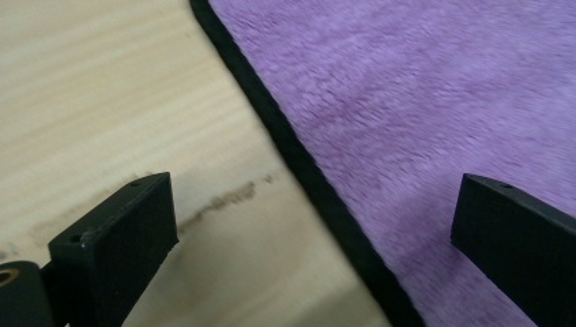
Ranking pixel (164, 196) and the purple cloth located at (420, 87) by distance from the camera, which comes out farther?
the purple cloth located at (420, 87)
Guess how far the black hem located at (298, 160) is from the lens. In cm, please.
11.6 centimetres
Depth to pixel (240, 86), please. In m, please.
0.128 metres
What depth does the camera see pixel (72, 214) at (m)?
0.107 metres
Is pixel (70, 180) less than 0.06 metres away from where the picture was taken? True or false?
false
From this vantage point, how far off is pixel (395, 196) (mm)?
111 millimetres
